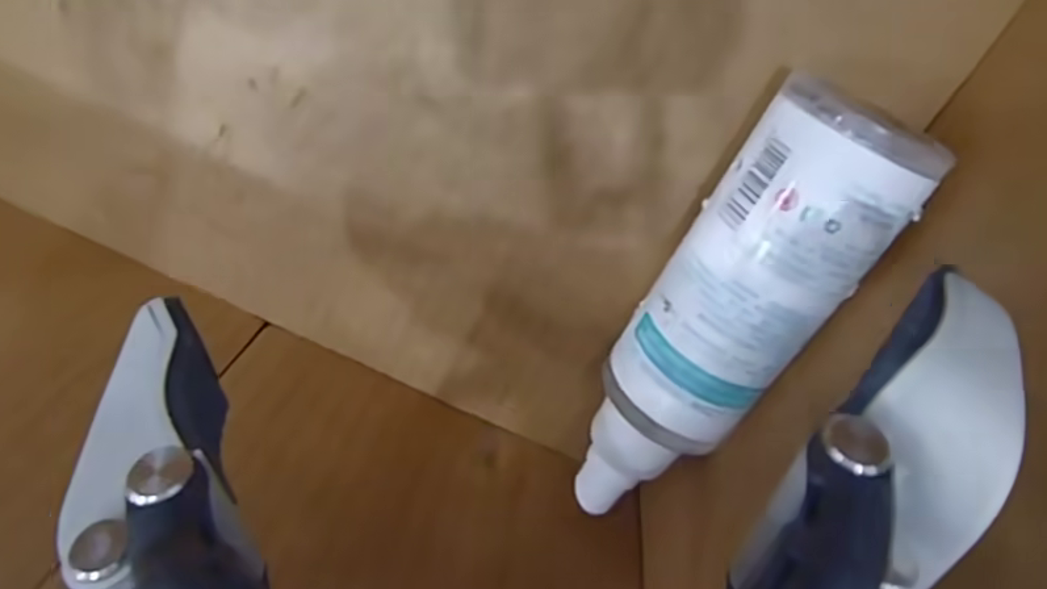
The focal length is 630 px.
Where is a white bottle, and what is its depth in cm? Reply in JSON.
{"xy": [826, 182], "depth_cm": 13.5}
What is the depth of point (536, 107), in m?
0.166
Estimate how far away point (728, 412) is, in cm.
16.5
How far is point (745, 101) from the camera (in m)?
0.158
